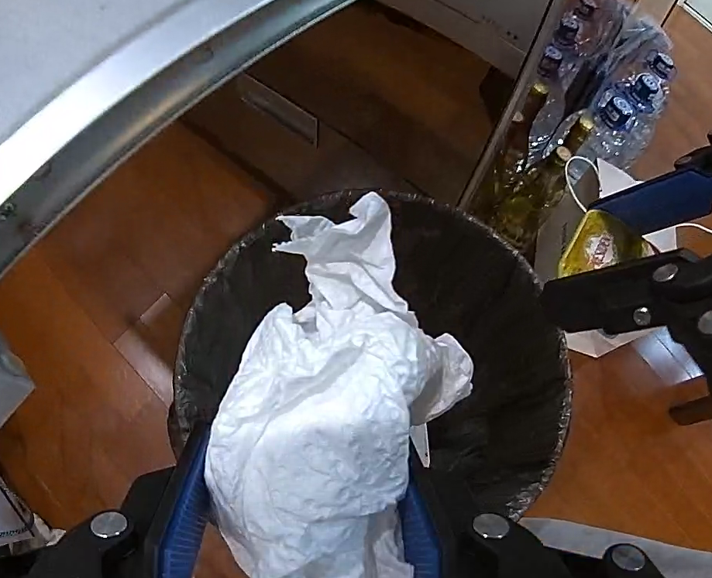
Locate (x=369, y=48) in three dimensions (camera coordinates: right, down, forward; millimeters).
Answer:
(18, -233, 420)

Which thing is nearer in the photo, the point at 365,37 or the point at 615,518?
the point at 365,37

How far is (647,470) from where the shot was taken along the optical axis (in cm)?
77.4

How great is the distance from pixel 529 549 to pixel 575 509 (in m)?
0.85

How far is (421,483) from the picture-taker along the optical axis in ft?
0.29

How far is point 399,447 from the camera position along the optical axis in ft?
0.28

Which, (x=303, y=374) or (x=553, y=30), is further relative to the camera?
(x=553, y=30)

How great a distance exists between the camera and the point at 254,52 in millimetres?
136

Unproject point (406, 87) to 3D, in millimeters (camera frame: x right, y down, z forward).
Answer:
(52, -195, 430)

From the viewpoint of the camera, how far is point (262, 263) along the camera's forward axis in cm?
35.0

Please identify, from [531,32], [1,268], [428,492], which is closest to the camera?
[428,492]

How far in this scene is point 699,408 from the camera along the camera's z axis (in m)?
0.76

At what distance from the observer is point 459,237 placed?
0.36 meters

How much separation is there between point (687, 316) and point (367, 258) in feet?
0.25

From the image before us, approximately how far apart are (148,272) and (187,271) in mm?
77

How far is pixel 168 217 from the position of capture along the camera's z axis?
872 mm

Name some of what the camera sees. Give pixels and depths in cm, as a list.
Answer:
- black liner [534,377]: 34.0 cm
- crumpled white paper napkin [333,423]: 7.9 cm

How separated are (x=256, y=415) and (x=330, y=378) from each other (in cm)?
1.6
